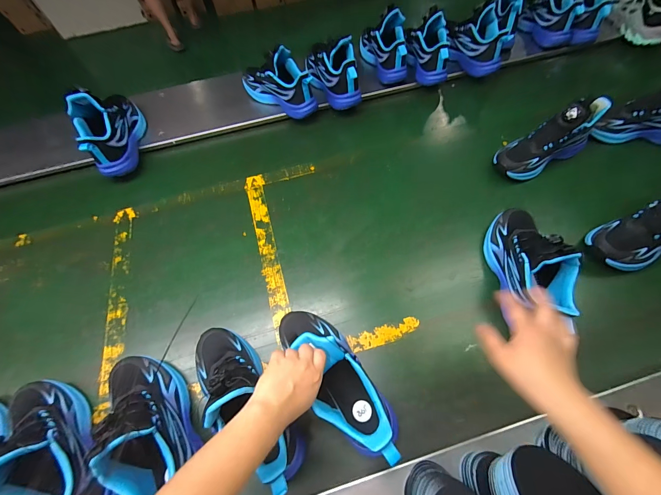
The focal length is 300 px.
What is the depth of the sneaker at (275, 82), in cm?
74.7
